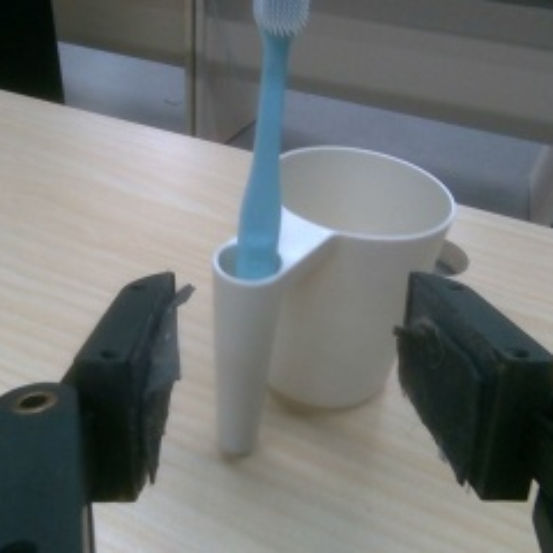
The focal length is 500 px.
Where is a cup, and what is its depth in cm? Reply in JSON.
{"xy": [302, 321], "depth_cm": 19.1}
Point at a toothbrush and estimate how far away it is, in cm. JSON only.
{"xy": [254, 217], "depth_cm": 14.5}
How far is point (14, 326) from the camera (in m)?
0.260
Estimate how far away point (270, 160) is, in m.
0.137
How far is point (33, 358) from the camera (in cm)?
24.4
